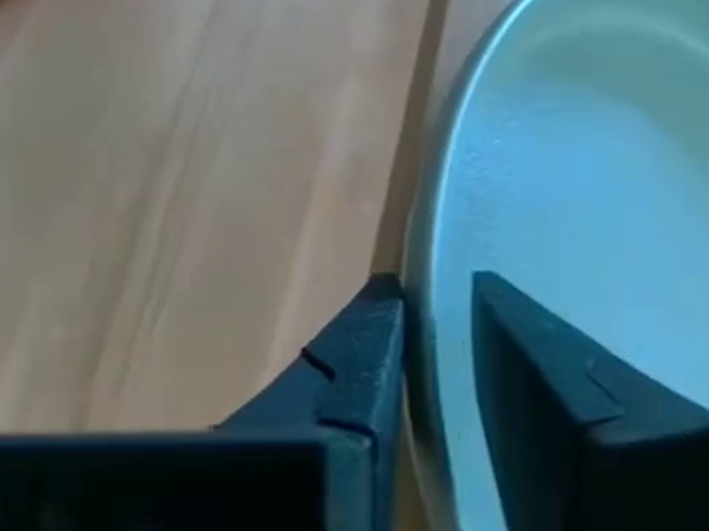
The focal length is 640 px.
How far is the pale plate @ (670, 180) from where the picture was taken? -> 16.8 centimetres.
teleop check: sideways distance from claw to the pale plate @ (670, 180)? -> Right by 6.5 centimetres.
